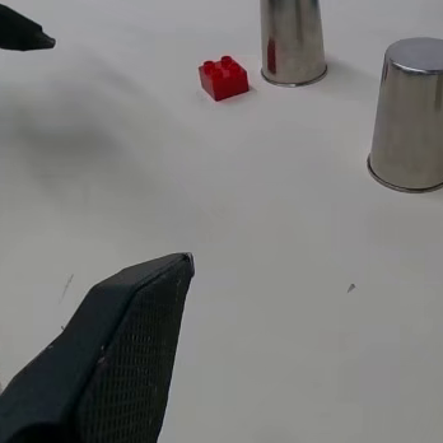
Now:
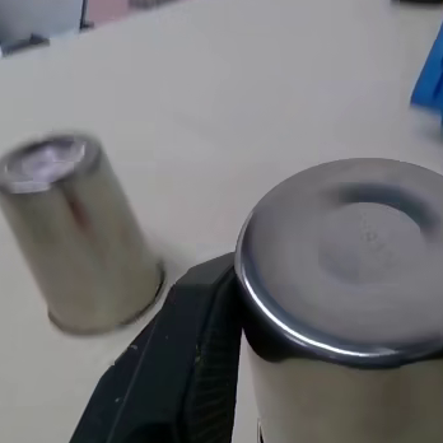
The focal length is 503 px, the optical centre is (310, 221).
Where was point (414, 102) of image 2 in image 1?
out of view
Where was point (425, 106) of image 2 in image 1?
out of view
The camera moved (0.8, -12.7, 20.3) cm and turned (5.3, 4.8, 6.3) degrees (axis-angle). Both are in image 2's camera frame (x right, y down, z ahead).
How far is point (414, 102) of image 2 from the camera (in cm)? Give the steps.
Same point in image 1: out of view, so can't triangulate
Depth by eye ≈ 35.9 cm
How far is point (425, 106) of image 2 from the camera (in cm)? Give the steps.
Same point in image 1: out of view, so can't triangulate
Depth by eye ≈ 35.5 cm
